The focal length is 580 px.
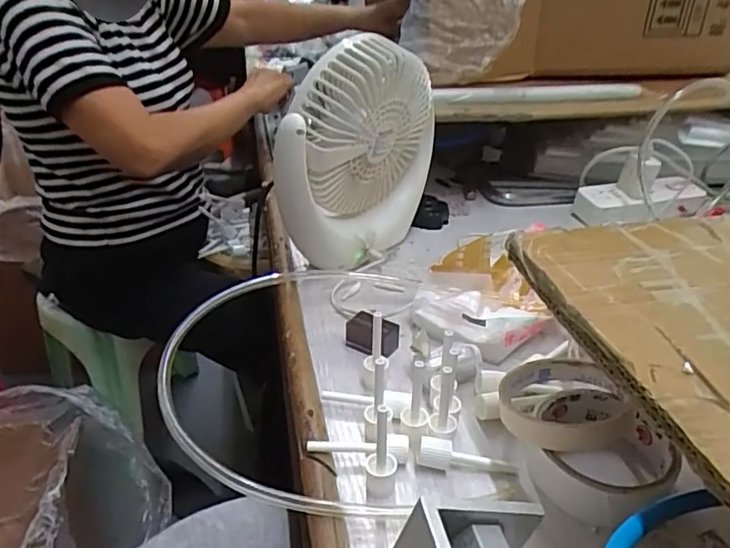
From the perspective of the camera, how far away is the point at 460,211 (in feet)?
2.377

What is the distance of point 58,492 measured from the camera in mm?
655

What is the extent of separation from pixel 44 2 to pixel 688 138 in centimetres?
80.7

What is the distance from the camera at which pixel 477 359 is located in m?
0.439

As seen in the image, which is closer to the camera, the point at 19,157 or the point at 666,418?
the point at 666,418

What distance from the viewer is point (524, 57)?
0.707m

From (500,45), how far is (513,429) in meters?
0.452

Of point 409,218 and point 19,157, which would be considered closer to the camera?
point 409,218

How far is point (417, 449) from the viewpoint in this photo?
1.239 ft

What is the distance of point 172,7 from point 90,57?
0.996 ft

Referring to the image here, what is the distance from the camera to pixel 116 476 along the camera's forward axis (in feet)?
2.621

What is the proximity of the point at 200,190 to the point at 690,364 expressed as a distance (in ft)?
2.780

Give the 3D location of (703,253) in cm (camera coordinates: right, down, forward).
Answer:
(19.7, -1.2, 33.4)

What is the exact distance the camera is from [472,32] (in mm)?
656

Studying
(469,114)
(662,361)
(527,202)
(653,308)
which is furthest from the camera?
(527,202)

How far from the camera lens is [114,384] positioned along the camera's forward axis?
41.43 inches

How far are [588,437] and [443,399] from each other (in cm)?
8.9

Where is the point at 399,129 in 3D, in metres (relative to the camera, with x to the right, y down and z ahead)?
(0.033, -0.141, 0.566)

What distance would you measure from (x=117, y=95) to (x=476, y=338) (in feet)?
1.716

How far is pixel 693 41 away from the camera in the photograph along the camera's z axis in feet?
2.572

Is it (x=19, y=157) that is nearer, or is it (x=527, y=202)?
(x=527, y=202)

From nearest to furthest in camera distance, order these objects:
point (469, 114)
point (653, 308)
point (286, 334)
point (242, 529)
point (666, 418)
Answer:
point (666, 418) < point (653, 308) < point (242, 529) < point (286, 334) < point (469, 114)

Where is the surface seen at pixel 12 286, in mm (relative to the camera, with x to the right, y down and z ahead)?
(-790, 27, 1310)
